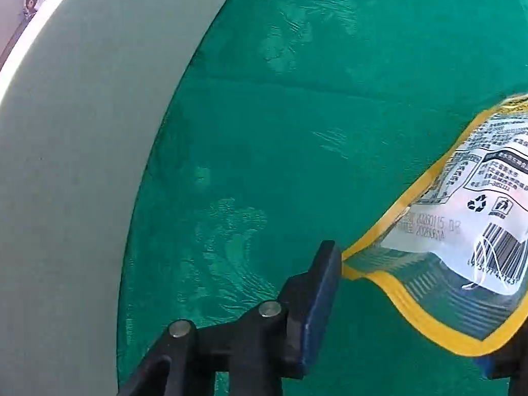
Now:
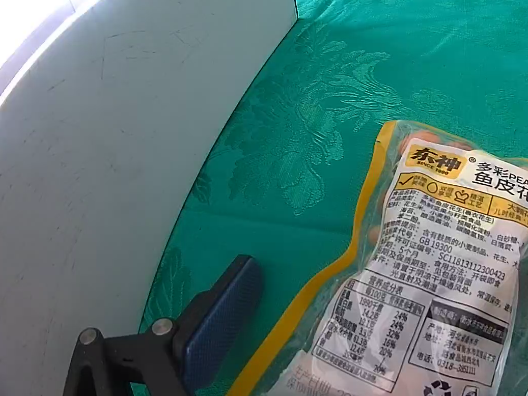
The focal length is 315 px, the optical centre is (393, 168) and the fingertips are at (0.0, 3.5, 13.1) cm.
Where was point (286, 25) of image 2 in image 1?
out of view
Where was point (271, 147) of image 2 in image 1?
[256, 32]
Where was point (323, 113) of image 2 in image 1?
[298, 9]
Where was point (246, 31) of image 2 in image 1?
out of view
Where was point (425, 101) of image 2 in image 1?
[375, 8]
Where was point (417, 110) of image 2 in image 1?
[368, 14]
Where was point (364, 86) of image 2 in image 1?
out of view
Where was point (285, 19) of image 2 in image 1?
out of view
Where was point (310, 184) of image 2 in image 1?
[289, 57]
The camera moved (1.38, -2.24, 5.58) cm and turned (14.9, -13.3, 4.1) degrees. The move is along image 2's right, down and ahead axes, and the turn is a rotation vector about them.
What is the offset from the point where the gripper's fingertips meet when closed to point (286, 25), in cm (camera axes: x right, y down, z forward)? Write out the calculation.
In image 1: out of view, so can't triangulate
Estimated depth ≈ 20.9 cm
Right of the camera ≈ -8.0 cm
Down from the camera ≈ -10.8 cm
From the fingertips = (right, down, depth) - fingertips = (-8.0, -10.8, 20.9) - (0.0, 3.5, 13.1) = (-8.0, -14.3, 7.8) cm
If I closed now, would that point be between the fingertips? no
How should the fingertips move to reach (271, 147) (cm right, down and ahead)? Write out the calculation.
In image 1: (256, 32)
Lens distortion: too large to triangulate
Estimated depth ≈ 14.8 cm
Right of the camera ≈ -6.1 cm
Down from the camera ≈ -1.0 cm
From the fingertips = (right, down, depth) - fingertips = (-6.1, -1.0, 14.8) - (0.0, 3.5, 13.1) = (-6.1, -4.5, 1.7) cm
If I closed now, would that point be between the fingertips? no
